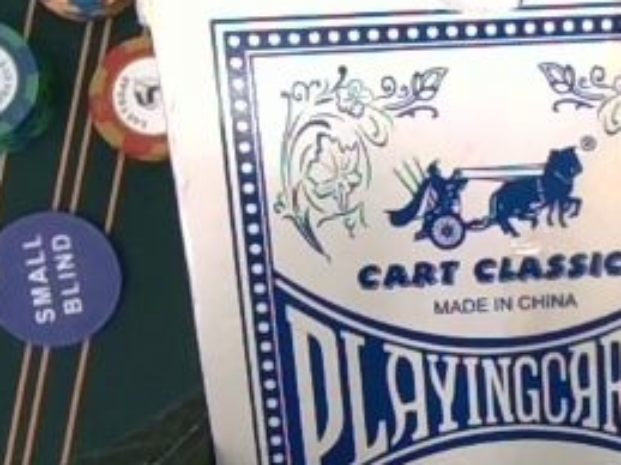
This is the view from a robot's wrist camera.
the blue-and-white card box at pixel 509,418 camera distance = 0.103 meters
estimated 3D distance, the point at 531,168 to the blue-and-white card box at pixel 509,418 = 0.025 meters
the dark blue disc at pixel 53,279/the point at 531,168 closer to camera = the point at 531,168
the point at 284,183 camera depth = 0.107 meters
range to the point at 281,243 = 0.108 meters
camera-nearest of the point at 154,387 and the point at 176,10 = the point at 176,10
